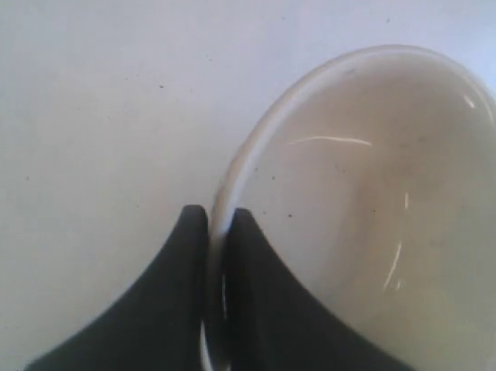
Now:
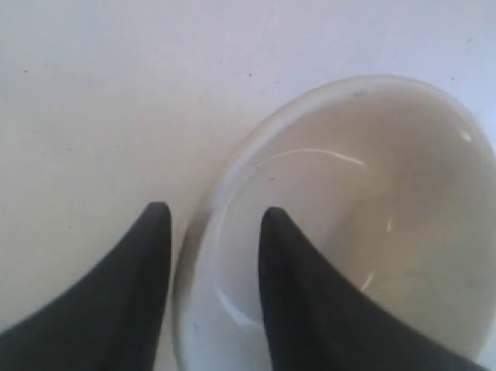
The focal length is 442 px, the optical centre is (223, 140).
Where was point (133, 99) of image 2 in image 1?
[37, 133]
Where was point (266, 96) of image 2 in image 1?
[177, 111]
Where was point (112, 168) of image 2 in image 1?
[25, 205]
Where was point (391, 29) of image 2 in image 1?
[297, 28]
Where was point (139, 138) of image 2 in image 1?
[49, 171]
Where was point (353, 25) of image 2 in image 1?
[258, 29]
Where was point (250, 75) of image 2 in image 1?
[158, 92]
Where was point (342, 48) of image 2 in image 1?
[249, 54]
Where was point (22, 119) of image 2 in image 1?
out of view
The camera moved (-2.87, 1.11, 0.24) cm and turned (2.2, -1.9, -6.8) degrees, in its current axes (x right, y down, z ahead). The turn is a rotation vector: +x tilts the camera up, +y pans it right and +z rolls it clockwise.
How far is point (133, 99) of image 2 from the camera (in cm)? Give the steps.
In image 1: (37, 133)
Lens distortion: small
Without the rotation = (37, 133) rotated by (-2.2, 1.9, 6.8) degrees = (55, 129)
Shift in x = 55 - 133 = -78 px
Pixels from centre = 55 - 223 = -168 px
Depth = (focal length * move right - pixels from centre * move ahead) / shift = (442 * (-2.87) - (-168) * 0.24) / (-78) = (-1268.54 - (-40.32)) / (-78) = -1228.22 / (-78) = 15.7 cm
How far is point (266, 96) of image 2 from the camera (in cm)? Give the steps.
In image 1: (177, 111)
Lens distortion: small
Without the rotation = (177, 111) rotated by (-2.2, 1.9, 6.8) degrees = (195, 124)
Shift in x = 195 - 266 = -71 px
Pixels from centre = 195 - 223 = -28 px
Depth = (focal length * move right - pixels from centre * move ahead) / shift = (442 * (-2.87) - (-28) * 0.24) / (-71) = (-1268.54 - (-6.72)) / (-71) = -1261.82 / (-71) = 17.8 cm
